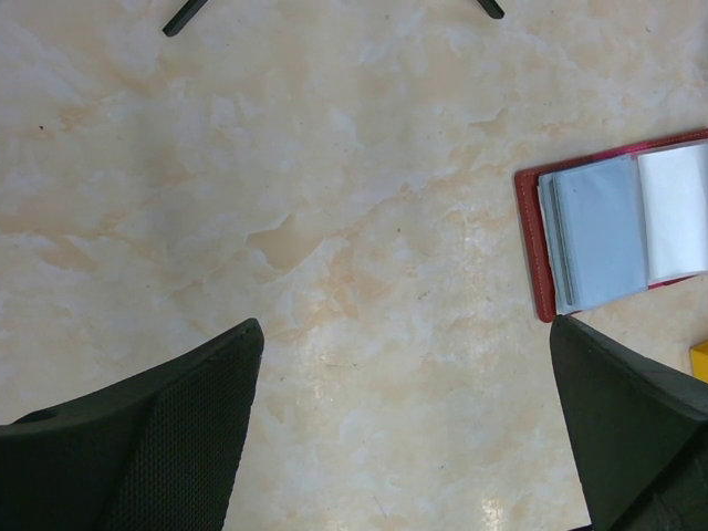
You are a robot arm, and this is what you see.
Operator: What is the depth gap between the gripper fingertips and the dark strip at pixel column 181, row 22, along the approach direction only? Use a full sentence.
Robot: Ignoring sideways offset, the dark strip at pixel column 181, row 22 is ahead of the fingertips along the approach axis by 6.8 in.
